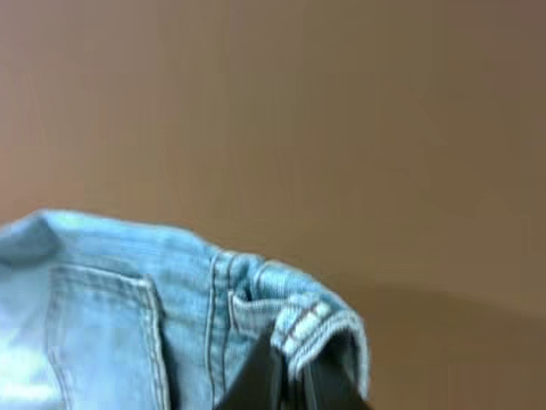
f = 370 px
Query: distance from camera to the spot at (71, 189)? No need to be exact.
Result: 48 cm.
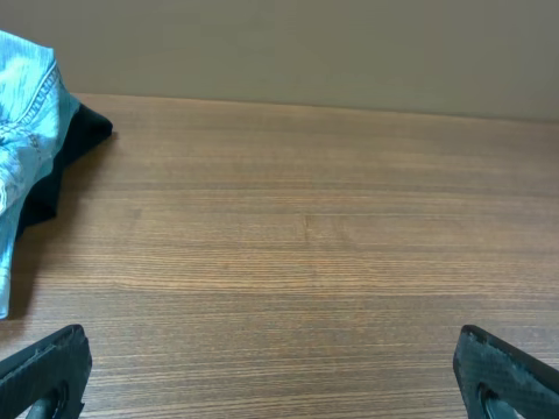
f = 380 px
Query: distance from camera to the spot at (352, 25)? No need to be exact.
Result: 54 cm.
